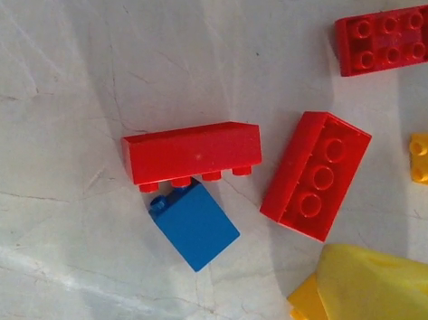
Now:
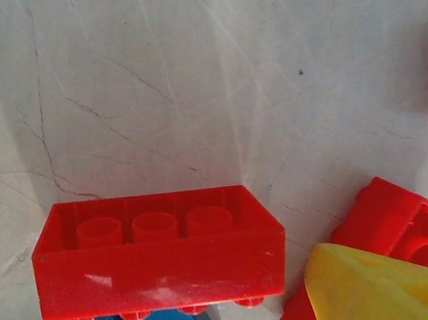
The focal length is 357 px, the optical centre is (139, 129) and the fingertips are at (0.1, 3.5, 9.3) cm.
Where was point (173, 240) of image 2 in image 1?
[201, 134]
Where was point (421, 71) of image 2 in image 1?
[321, 52]
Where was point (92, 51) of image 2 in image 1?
[142, 44]
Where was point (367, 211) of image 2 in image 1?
[302, 129]
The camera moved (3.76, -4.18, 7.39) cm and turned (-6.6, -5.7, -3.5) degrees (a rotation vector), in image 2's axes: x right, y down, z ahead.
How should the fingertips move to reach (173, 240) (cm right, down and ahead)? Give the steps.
Match in image 1: (201, 134)
Lens distortion: small
Without the rotation = (201, 134) rotated by (6.6, 5.7, 3.5) degrees = (240, 97)
Disparity in y = 97 - 240 = -143 px
Pixels from centre = 97 - 129 = -32 px
Depth = (focal length × move down - pixels from centre × move ahead) / disparity = (357 × (-4.18) - (-32) × 7.39) / (-143) = (-1492.26 - (-236.48)) / (-143) = -1255.78 / (-143) = 8.8 cm
Right of the camera = (x - centre x) × depth / focal length = (173 - 139) × 8.8 / 357 = 0.8 cm
Down from the camera = (y - centre y) × depth / focal length = (240 - 129) × 8.8 / 357 = 2.7 cm
From the fingertips = (right, down, depth) - fingertips = (0.8, 2.7, 8.8) - (0.1, 3.5, 9.3) = (0.7, -0.8, -0.5) cm
Is that point where the fingertips would close? yes
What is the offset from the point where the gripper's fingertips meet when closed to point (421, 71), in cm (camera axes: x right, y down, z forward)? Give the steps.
Match in image 1: (321, 52)
Lens distortion: small
Without the rotation = (321, 52) rotated by (6.6, 5.7, 3.5) degrees = (381, 15)
Disparity in y = 15 - 71 = -56 px
Pixels from centre = 15 - 129 = -114 px
Depth = (focal length × move down - pixels from centre × move ahead) / disparity = (357 × (-4.18) - (-114) × 7.39) / (-56) = (-1492.26 - (-842.46)) / (-56) = -649.8 / (-56) = 11.6 cm
Right of the camera = (x - centre x) × depth / focal length = (421 - 139) × 11.6 / 357 = 9.2 cm
Down from the camera = (y - centre y) × depth / focal length = (71 - 129) × 11.6 / 357 = -1.9 cm
From the fingertips = (right, down, depth) - fingertips = (9.2, -1.9, 11.6) - (0.1, 3.5, 9.3) = (9.1, -5.4, 2.3) cm
Is that point where the fingertips would close? no
